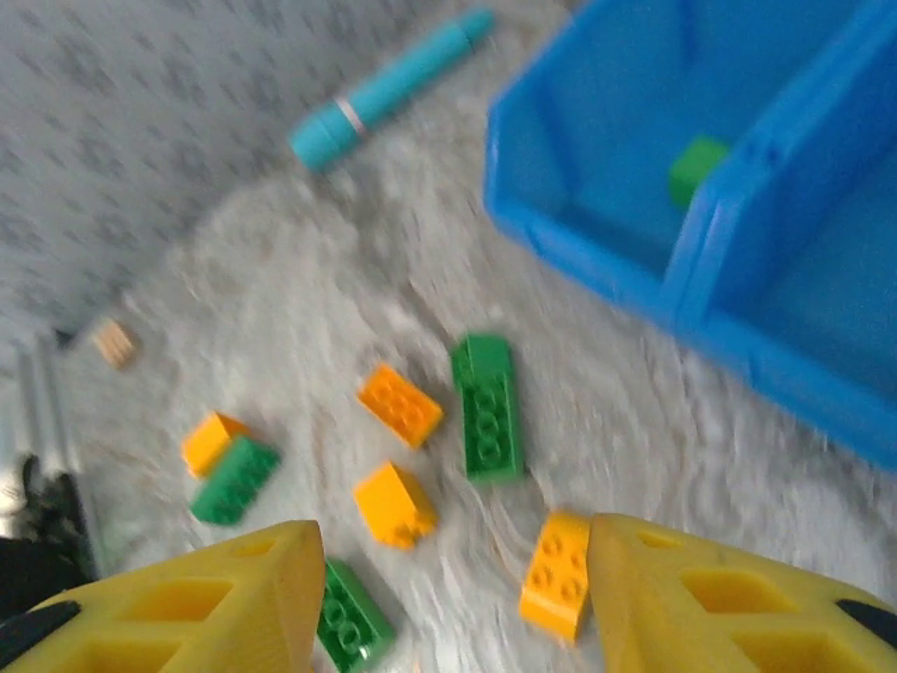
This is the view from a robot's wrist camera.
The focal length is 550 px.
Sorting the image centre and the green lego at <241, 473> by x descending, which comes first, the centre or the object?
the centre

To put the orange lego at <390, 398> on the opposite side of the orange brick at <210, 440> in the camera's view, should it be moved left or right?
left

In the camera's image, would moving the orange lego at <390, 398> straight to the left head it toward the orange brick at <210, 440>?
yes

